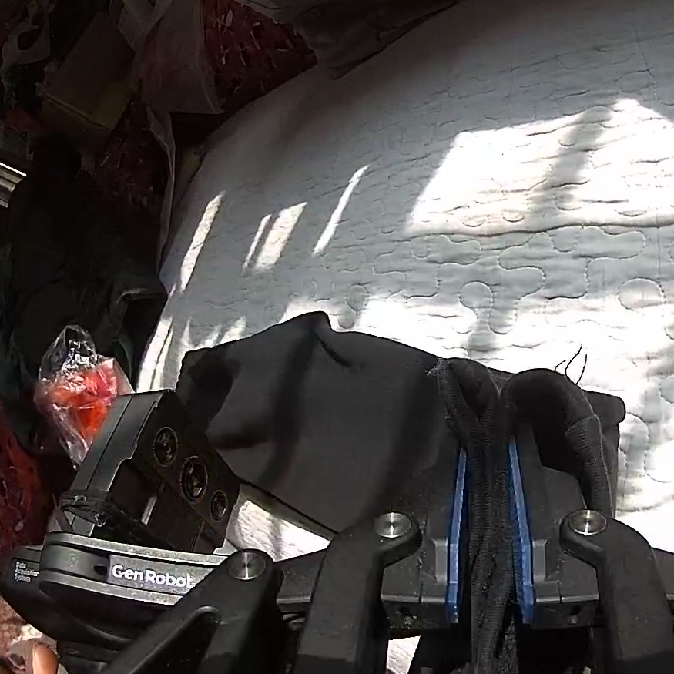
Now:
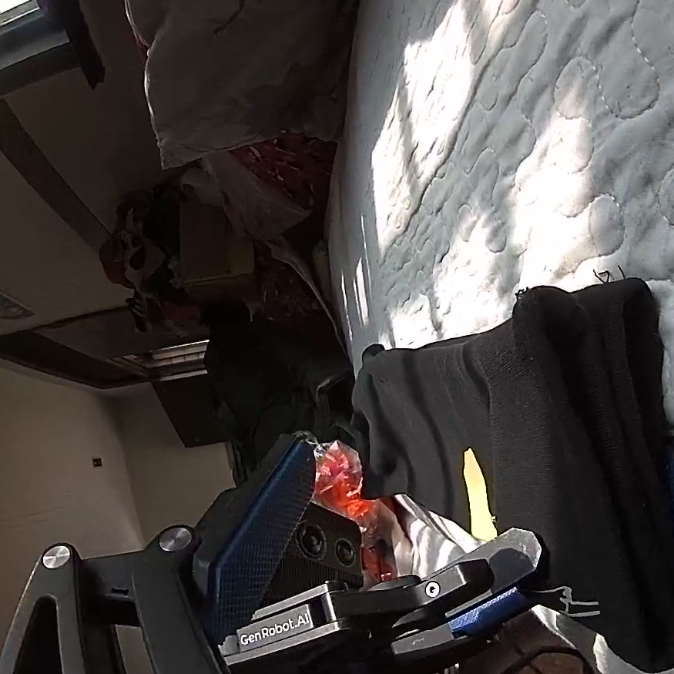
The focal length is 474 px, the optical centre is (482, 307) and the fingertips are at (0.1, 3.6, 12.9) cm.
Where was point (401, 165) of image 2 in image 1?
[534, 181]
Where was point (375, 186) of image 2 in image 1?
[445, 164]
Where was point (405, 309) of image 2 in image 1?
[411, 303]
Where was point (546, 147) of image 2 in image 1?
out of view
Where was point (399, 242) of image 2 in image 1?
[458, 239]
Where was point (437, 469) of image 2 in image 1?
[369, 481]
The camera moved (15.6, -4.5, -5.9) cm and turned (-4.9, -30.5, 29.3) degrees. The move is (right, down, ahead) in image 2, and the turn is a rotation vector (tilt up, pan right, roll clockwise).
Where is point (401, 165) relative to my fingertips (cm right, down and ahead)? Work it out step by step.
In image 1: (534, 181)
Lens distortion: small
Without the rotation = (534, 181) rotated by (4.9, 30.5, -29.3) degrees = (722, 25)
Parallax in x = 722 - 401 = 321 px
Pixels from centre = 722 - 482 = 240 px
Depth = (focal length · move right - pixels from centre · move ahead) / parallax = (474 · 15.6 - 240 · (-5.9)) / 321 = (7394.4 - (-1416)) / 321 = 8810.4 / 321 = 27.4 cm
Right of the camera ≈ -4.8 cm
Down from the camera ≈ -8.5 cm
Offset = (right, down, depth) - fingertips = (-4.8, -8.5, 27.4) - (0.1, 3.6, 12.9) = (-4.9, -12.1, 14.5) cm
If I closed now, would that point be between the fingertips? no
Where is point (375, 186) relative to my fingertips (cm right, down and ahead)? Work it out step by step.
In image 1: (445, 164)
Lens distortion: small
Without the rotation = (445, 164) rotated by (4.9, 30.5, -29.3) degrees = (616, 81)
Parallax in x = 616 - 375 = 241 px
Pixels from centre = 616 - 482 = 134 px
Depth = (focal length · move right - pixels from centre · move ahead) / parallax = (474 · 15.6 - 134 · (-5.9)) / 241 = (7394.4 - (-790.6)) / 241 = 8185 / 241 = 34.0 cm
Right of the camera ≈ -7.9 cm
Down from the camera ≈ -9.0 cm
Offset = (right, down, depth) - fingertips = (-7.9, -9.0, 34.0) - (0.1, 3.6, 12.9) = (-8.0, -12.6, 21.1) cm
If I closed now, would that point be between the fingertips? no
